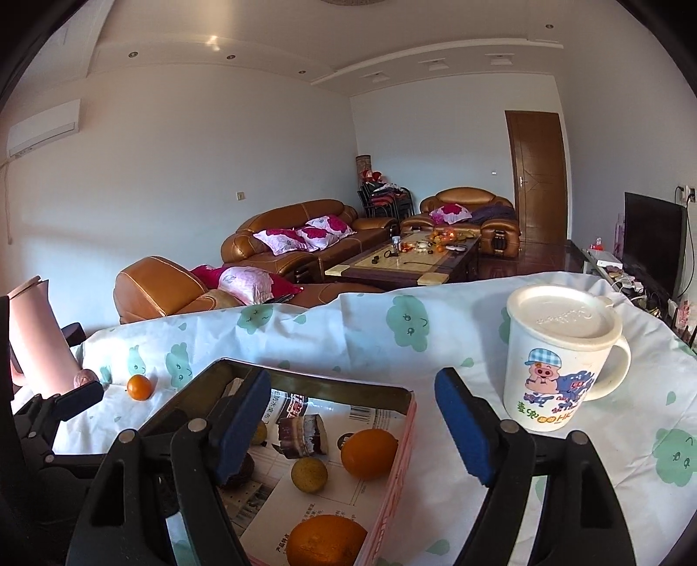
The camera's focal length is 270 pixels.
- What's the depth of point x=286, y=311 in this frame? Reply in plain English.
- The distance from the camera to point x=286, y=311 is 30.9 centimeters.
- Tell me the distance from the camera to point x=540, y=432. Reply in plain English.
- From the look of it, point x=540, y=432 is 16.0 centimeters from the camera.
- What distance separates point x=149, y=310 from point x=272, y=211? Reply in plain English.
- Point x=149, y=310 and point x=272, y=211 sit about 205.5 centimeters from each other.
